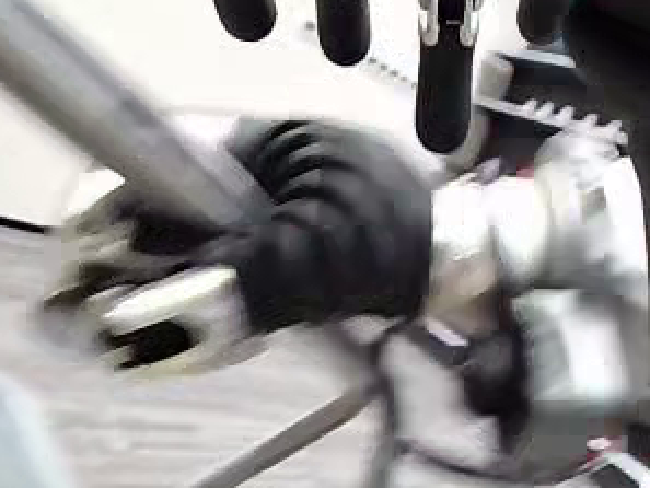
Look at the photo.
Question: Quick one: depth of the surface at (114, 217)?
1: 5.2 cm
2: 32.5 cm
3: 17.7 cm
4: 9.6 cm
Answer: 3: 17.7 cm

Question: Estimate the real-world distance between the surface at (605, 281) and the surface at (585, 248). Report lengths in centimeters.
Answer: 1.1 cm

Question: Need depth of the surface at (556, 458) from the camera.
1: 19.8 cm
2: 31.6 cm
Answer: 1: 19.8 cm

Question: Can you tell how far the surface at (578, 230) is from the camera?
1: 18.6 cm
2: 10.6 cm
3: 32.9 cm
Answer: 1: 18.6 cm

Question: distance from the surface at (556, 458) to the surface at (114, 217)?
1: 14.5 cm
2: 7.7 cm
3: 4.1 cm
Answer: 1: 14.5 cm

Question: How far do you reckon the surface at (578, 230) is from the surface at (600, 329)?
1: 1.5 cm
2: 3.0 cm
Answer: 2: 3.0 cm

